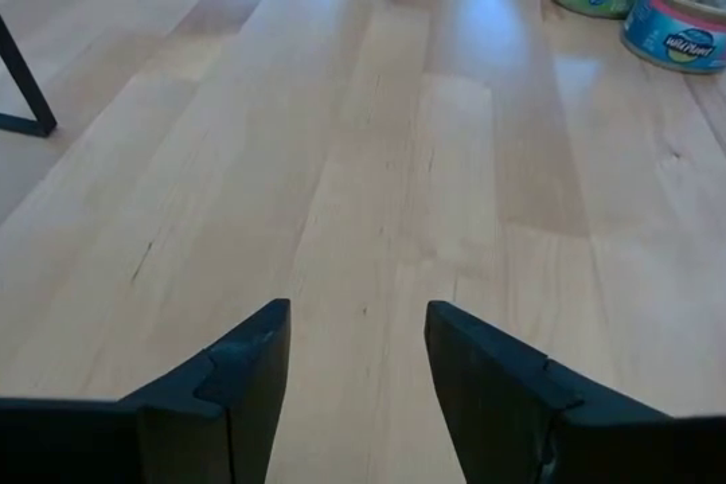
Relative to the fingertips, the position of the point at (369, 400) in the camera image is lower.
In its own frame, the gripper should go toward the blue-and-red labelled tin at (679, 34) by 24.2 cm to the right and 9.2 cm up.
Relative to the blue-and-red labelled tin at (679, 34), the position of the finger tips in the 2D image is lower.
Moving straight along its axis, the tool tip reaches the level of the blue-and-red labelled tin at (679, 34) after 23.4 cm.
